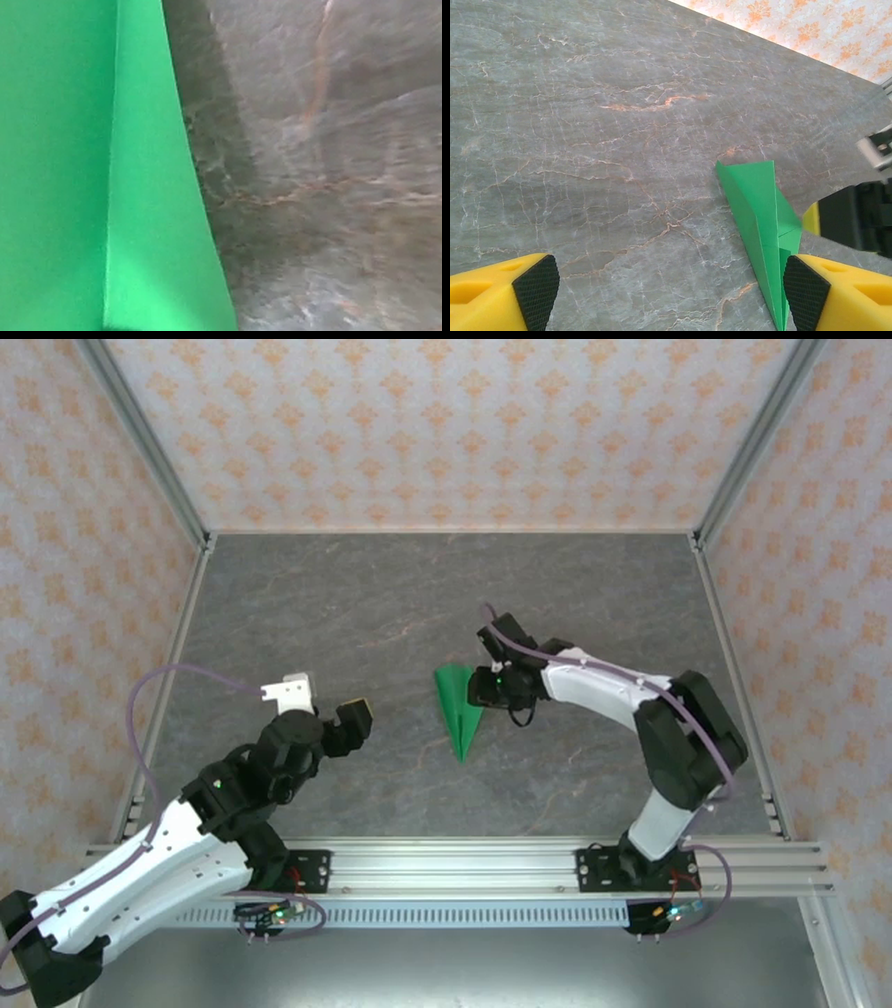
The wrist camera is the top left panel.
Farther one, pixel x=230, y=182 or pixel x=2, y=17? Pixel x=230, y=182.
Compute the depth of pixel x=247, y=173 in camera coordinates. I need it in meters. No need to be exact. About 0.12 m.
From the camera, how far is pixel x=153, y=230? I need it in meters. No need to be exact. About 0.13 m.
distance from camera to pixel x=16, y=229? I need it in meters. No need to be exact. About 0.11 m.
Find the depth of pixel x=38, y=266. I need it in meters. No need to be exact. About 0.12 m.
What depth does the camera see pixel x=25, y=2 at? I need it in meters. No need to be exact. About 0.11 m.
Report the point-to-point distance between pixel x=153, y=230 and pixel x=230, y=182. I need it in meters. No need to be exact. About 0.02 m.
